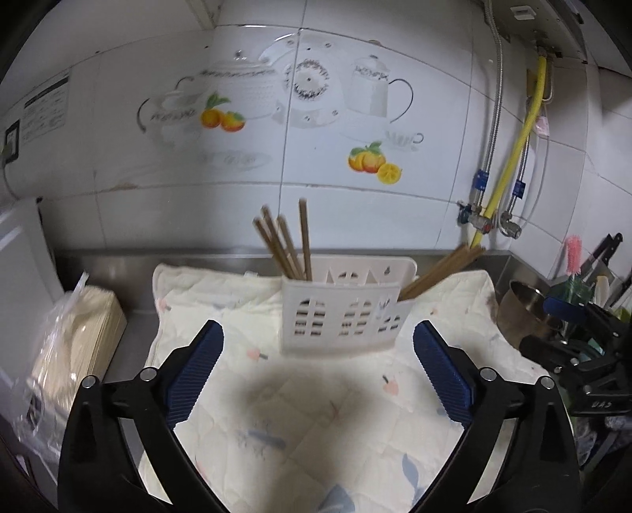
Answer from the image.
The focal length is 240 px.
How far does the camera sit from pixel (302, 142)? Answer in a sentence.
Pixel (302, 142) sits about 327 mm away.
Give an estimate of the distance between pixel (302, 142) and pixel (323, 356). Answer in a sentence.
It comes to 319 mm.
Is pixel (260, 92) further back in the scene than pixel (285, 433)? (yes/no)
yes
